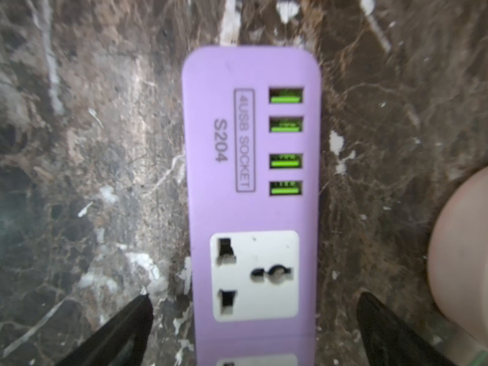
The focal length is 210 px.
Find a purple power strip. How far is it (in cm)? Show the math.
Location: (213, 195)
Edges: (188, 210), (318, 210)
Apparent size = 318 - 188 = 130 px
Real size: about 4.8 cm
Depth = focal length * real size / apparent size = 210 * 4.8 / 130 = 7.8 cm
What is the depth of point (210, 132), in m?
0.074
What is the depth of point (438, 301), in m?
0.118
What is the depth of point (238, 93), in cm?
7.3
